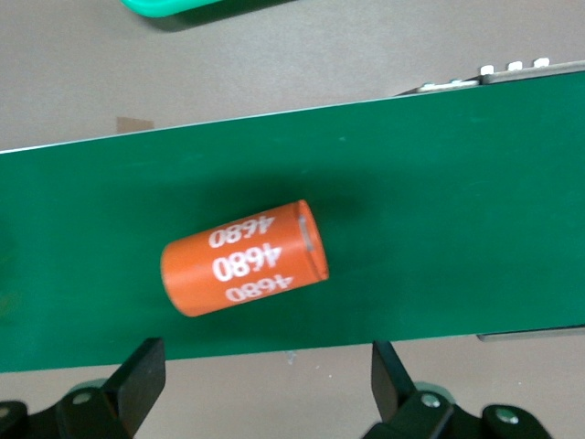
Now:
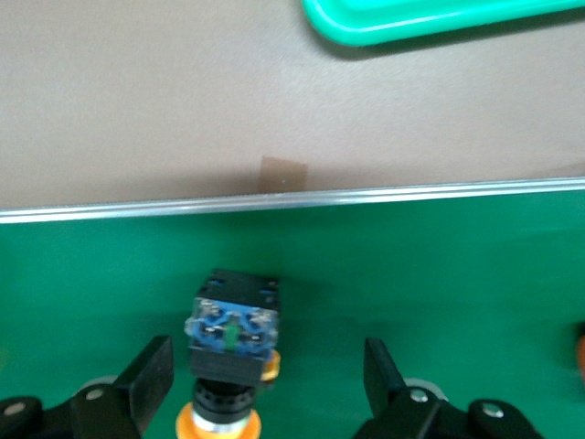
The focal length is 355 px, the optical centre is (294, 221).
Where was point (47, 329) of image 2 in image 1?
out of view
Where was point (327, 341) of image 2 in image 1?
[142, 248]
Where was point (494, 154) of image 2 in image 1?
[300, 99]
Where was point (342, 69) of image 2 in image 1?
[166, 39]
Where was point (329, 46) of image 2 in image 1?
[151, 22]
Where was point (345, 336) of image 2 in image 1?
[154, 242]
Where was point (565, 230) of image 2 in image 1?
[300, 143]
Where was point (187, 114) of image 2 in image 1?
[52, 86]
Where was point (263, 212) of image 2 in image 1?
[75, 147]
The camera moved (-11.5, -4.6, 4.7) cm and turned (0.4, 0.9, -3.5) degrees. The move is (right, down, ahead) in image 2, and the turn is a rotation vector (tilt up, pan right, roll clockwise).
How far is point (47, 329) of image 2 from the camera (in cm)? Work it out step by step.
Same point in image 1: out of view, so can't triangulate
Depth by eye ~ 17.8 cm
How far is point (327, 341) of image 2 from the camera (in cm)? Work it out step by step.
Same point in image 1: (142, 248)
Lens distortion: small
Without the rotation = (142, 248) rotated by (-0.4, -0.9, 3.5) degrees = (134, 241)
Parallax in x = 134 - 327 = -193 px
Pixels from centre = 134 - 294 = -160 px
Depth = (focal length * move right - pixels from centre * move ahead) / parallax = (355 * (-11.5) - (-160) * 4.7) / (-193) = (-4082.5 - (-752)) / (-193) = -3330.5 / (-193) = 17.3 cm
